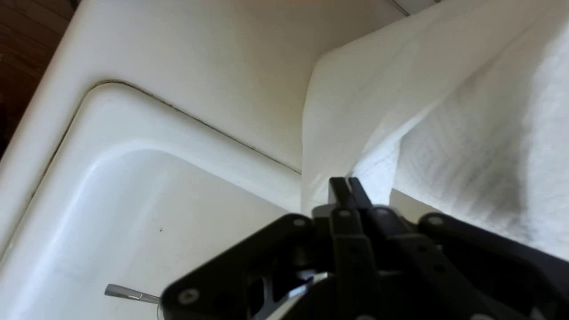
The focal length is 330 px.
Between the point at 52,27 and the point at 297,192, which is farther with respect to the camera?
the point at 52,27

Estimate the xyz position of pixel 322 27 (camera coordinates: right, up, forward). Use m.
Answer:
(0.043, 0.162, 0.393)

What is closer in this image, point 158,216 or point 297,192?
point 297,192

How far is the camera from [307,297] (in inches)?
3.53

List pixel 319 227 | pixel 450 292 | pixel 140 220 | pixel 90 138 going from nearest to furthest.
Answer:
1. pixel 450 292
2. pixel 319 227
3. pixel 90 138
4. pixel 140 220

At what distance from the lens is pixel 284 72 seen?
14.92 inches

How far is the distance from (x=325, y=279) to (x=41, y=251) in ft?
1.197

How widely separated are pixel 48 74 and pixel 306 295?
14.26 inches

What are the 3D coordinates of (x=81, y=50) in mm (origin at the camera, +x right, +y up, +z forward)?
(-205, 111, 326)

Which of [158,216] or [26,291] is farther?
[158,216]

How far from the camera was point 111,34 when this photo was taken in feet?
1.082

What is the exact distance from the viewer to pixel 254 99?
1.218ft

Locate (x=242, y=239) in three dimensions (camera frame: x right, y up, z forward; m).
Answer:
(-0.079, -0.138, 0.581)

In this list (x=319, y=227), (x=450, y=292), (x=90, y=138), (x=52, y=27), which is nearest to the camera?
(x=450, y=292)

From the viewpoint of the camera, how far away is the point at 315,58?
0.389m

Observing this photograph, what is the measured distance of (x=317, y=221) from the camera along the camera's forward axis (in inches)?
5.18

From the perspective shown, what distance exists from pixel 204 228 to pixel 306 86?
0.318 metres

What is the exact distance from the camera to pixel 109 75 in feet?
1.097

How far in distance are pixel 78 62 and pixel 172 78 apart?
90 mm

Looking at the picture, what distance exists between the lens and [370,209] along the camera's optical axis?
135 mm

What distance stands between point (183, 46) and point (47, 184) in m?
0.199

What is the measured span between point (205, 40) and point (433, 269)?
0.336 metres

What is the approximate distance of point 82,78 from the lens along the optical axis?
1.080 ft
